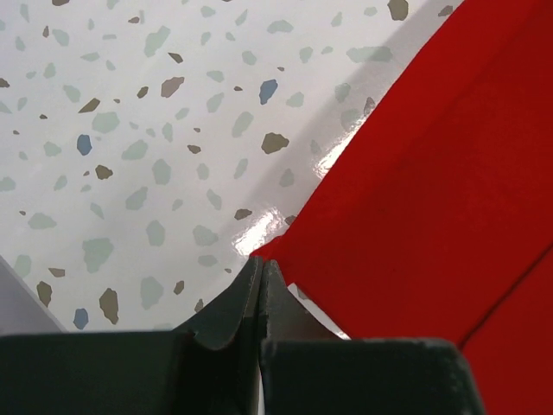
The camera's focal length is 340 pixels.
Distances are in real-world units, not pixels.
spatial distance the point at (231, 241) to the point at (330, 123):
11.1 cm
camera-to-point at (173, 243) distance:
24.8 cm
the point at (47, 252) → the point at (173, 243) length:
10.1 cm
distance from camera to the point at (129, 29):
25.3 cm
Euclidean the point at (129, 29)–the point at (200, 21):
5.5 cm
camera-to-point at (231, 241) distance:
24.4 cm
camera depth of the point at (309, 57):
24.2 cm
